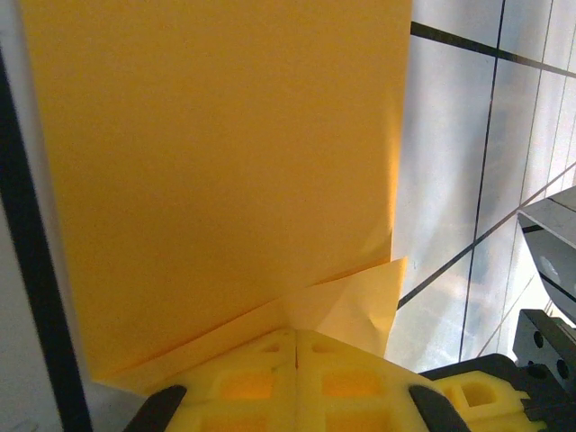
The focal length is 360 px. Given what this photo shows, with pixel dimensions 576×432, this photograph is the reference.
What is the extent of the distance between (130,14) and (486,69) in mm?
167

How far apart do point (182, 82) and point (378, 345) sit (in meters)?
0.11

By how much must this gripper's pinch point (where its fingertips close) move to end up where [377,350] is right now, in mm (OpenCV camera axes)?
(32, 15, 37)

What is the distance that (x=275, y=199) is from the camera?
0.08 meters

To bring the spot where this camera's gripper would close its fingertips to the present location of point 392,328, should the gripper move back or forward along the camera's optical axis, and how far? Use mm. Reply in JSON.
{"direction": "forward", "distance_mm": 49}

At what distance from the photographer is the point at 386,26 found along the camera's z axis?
100mm

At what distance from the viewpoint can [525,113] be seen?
0.23m

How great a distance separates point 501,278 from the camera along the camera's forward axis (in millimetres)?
270

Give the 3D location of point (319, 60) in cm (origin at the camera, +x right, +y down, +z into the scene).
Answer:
(0.8, -3.7, 8.4)

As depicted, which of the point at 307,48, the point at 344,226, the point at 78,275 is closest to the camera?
the point at 78,275

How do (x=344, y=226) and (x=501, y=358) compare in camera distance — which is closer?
(x=344, y=226)

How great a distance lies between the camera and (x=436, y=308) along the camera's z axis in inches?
6.91

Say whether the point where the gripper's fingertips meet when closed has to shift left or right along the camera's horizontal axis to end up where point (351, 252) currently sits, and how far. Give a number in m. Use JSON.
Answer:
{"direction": "right", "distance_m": 0.018}

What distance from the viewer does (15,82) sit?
4.6 centimetres

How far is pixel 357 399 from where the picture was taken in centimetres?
6.1

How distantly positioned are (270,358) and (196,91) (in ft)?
0.18

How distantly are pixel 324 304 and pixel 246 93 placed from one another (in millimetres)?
61

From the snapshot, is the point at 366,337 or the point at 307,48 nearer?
the point at 307,48

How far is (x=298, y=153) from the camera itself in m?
0.09

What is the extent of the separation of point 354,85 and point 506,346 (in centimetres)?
34.3

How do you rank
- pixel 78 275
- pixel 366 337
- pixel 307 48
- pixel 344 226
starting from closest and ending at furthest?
1. pixel 78 275
2. pixel 307 48
3. pixel 344 226
4. pixel 366 337

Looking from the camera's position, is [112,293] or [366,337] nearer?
[112,293]

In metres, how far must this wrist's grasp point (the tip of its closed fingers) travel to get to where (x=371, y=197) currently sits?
0.05

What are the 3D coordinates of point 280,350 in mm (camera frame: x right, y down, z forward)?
(-1, 29, 78)

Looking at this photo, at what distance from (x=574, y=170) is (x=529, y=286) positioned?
206mm

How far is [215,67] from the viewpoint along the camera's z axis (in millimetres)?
65

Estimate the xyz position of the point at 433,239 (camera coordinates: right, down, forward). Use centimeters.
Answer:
(6.5, 1.0, 15.7)
